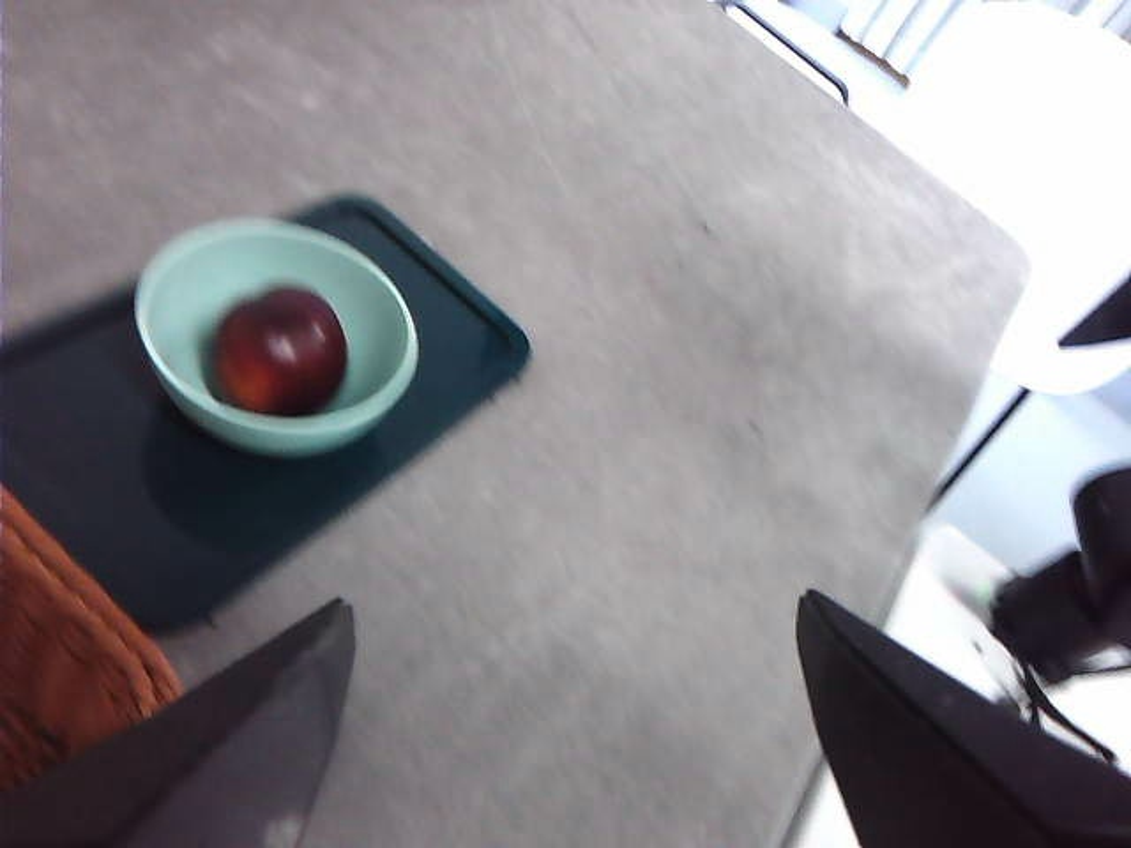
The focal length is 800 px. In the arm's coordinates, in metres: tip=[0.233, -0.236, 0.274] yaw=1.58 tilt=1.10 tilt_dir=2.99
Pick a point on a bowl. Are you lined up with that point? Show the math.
Bowl: pixel (221, 264)
Going straight down, the gripper lands: below the picture
Gap right in the picture ≈ -0.128 m
Gap up in the picture ≈ 0.268 m
Picture right, in the arm's axes = (cos(yaw), sin(yaw)) = (cos(1.58), sin(1.58)) = (-0.009, 1.000)
Picture up, in the arm's axes = (-sin(yaw), cos(yaw)) = (-1.000, -0.009)
Move = gap right × picture right + gap up × picture up = -0.128 × (-0.009, 1.000) + 0.268 × (-1.000, -0.009) = (-0.267, -0.130) m
New position = tip + move = (0.233, -0.236) + (-0.267, -0.130) = (-0.034, -0.366) m
Distance to move = √((-0.267)² + (-0.130)²) = 0.297 m
Lined up (within 0.02 m)? 0.297 ≥ 0.02, so no
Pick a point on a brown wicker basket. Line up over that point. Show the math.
Brown wicker basket: pixel (83, 675)
Going straight down, the gripper lands: below the picture
Gap right in the picture ≈ -0.115 m
Gap up in the picture ≈ 0.059 m
Picture right, in the arm's axes = (cos(yaw), sin(yaw)) = (cos(1.58), sin(1.58)) = (-0.009, 1.000)
Picture up, in the arm's axes = (-sin(yaw), cos(yaw)) = (-1.000, -0.009)
Move = gap right × picture right + gap up × picture up = -0.115 × (-0.009, 1.000) + 0.059 × (-1.000, -0.009) = (-0.058, -0.116) m
New position = tip + move = (0.233, -0.236) + (-0.058, -0.116) = (0.175, -0.352) m
Distance to move = √((-0.058)² + (-0.116)²) = 0.130 m
Already lined up (within 0.02 m)? 0.130 ≥ 0.02, so no
